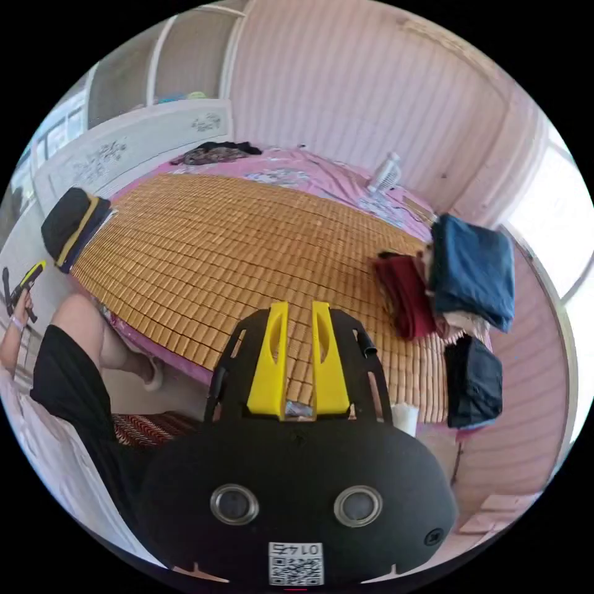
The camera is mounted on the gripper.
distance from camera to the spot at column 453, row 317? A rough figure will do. That's 37 centimeters.
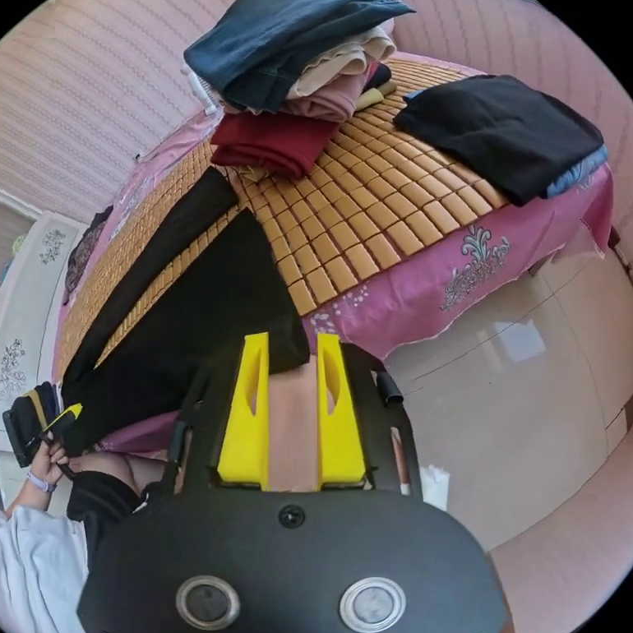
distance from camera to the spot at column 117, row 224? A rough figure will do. That's 93 centimeters.
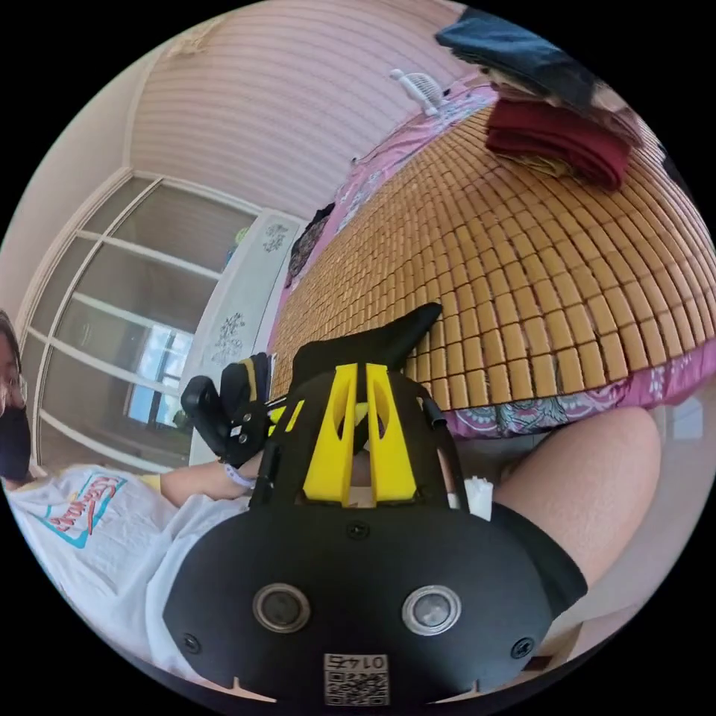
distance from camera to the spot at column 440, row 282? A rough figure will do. That's 33 centimeters.
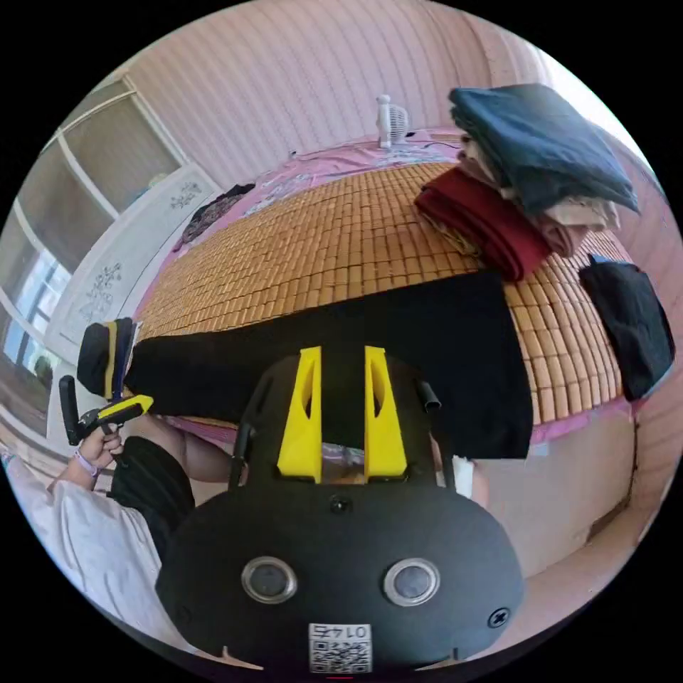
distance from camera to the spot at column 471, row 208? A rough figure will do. That's 25 centimeters.
